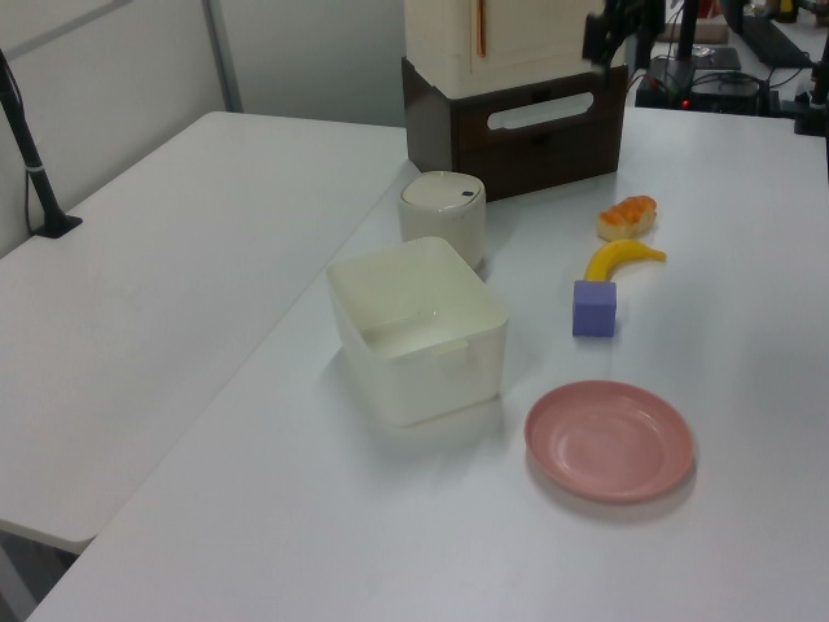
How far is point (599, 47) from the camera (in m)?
1.03
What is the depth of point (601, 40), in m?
1.02
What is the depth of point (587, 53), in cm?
104.5
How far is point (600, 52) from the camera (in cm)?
103.2
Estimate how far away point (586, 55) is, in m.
1.05
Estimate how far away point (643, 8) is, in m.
1.05
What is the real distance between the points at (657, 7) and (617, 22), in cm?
8.7
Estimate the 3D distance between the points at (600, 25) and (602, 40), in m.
0.02
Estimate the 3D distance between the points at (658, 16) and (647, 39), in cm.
3.3
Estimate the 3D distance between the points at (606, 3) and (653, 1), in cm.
9.2
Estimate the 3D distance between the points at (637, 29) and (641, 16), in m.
0.02
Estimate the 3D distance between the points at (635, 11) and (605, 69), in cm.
8.2
